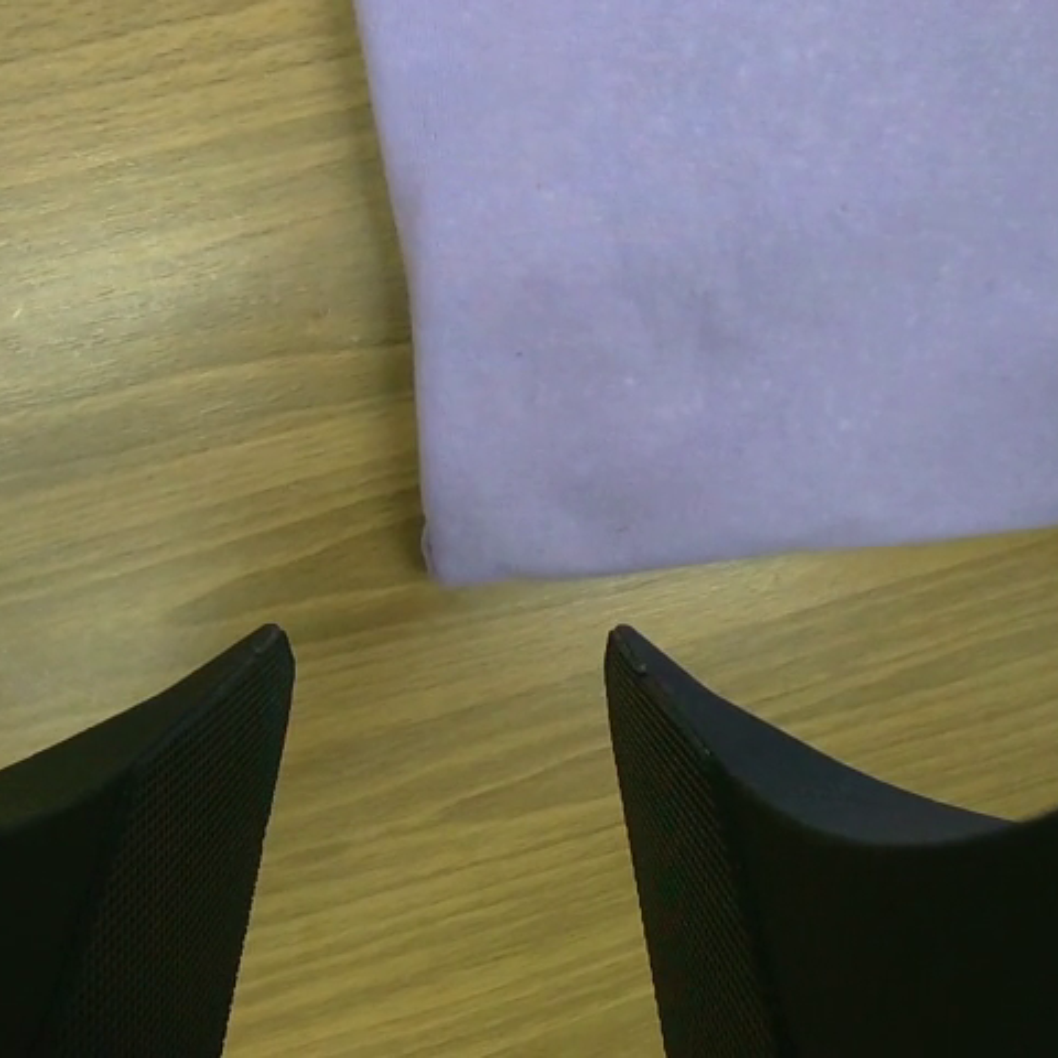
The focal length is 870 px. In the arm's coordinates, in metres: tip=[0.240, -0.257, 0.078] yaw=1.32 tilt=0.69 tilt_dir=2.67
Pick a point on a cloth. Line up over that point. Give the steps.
Cloth: pixel (779, 274)
Spot straight below the gripper: (405, 563)
Error right in the image ~ 0.092 m
Error up in the image ~ 0.070 m
Image right, in the arm's axes = (cos(yaw), sin(yaw)) = (cos(1.32), sin(1.32)) = (0.248, 0.969)
Image up, in the arm's axes = (-sin(yaw), cos(yaw)) = (-0.969, 0.248)
Move = error right * image right + error up * image up = 0.092 * (0.248, 0.969) + 0.070 * (-0.969, 0.248) = (-0.045, 0.107) m
Goal = tip + move = (0.240, -0.257) + (-0.045, 0.107) = (0.195, -0.150) m
Distance to move = sqrt((-0.045)**2 + 0.107**2) = 0.116 m
Already lined up (within 0.02 m)? 0.116 >= 0.02, so no
